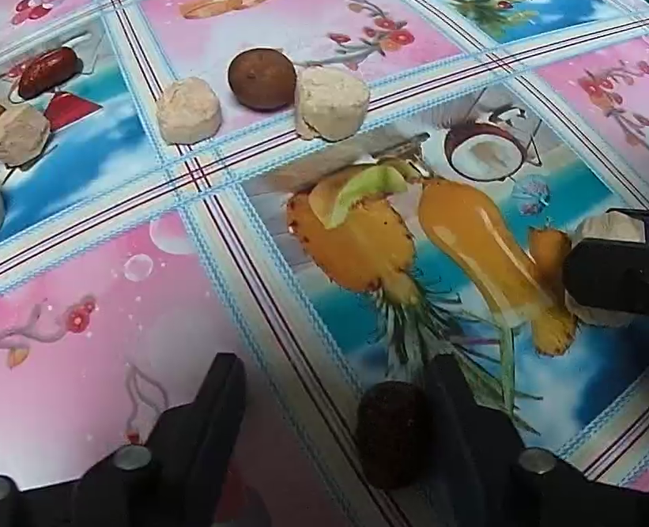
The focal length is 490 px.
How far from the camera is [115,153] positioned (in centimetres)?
16.9

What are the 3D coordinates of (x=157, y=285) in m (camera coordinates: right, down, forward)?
(-0.050, 0.007, 0.141)

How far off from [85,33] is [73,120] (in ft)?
0.233

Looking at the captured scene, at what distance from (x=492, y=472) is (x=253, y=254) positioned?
0.315 ft

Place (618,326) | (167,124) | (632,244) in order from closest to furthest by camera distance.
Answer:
1. (632,244)
2. (618,326)
3. (167,124)

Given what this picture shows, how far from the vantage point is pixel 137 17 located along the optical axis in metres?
0.218

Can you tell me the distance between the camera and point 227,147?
17.0cm

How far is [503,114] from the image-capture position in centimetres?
18.2

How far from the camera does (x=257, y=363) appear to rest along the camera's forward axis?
5.09 inches

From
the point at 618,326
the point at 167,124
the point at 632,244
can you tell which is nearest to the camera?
the point at 632,244

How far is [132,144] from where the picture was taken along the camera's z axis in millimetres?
171

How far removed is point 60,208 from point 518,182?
0.166 metres

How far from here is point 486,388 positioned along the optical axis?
0.125 meters

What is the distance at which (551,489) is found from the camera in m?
0.067

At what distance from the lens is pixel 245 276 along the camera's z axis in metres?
0.143

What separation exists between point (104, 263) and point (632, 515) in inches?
6.06

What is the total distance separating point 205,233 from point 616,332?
5.28 inches

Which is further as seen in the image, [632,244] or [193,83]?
[193,83]

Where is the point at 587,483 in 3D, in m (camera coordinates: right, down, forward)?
(0.044, 0.038, 0.067)

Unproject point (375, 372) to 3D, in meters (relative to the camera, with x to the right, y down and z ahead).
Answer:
(0.014, 0.029, 0.128)

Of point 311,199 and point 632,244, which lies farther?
point 311,199

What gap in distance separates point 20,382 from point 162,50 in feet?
0.515

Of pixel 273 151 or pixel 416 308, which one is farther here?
pixel 273 151
